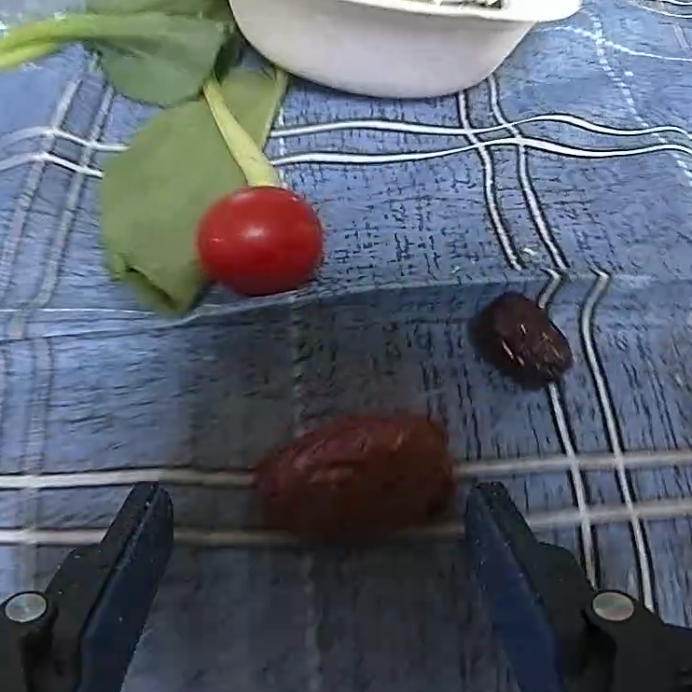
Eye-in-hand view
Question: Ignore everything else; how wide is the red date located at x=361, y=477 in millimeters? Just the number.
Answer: 27

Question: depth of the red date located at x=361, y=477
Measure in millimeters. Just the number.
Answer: 116

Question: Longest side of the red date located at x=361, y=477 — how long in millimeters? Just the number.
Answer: 42

